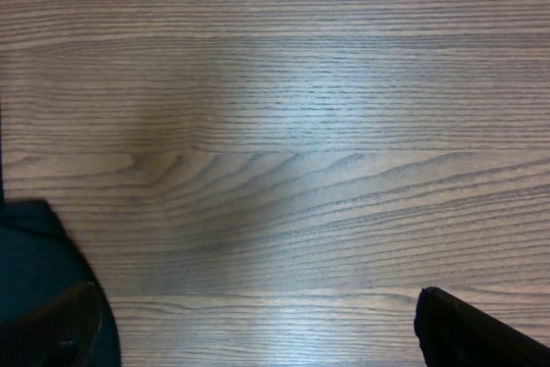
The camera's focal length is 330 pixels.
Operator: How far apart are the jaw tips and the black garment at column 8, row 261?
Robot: 26.5 cm
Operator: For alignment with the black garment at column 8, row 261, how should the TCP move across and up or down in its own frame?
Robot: 20.3 cm to the left and 10.0 cm down
